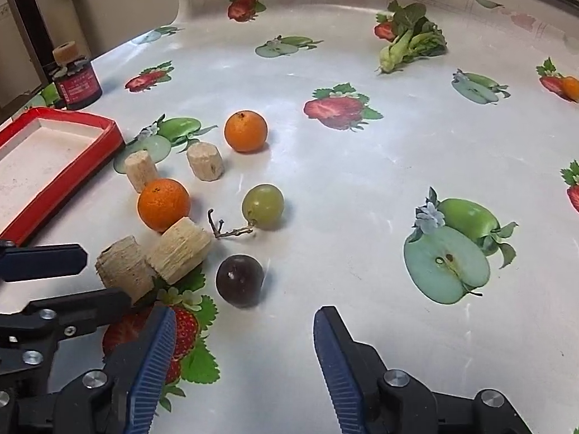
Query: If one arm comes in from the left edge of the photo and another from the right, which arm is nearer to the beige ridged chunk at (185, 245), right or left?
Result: left
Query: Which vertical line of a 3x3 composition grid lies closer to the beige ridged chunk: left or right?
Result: left
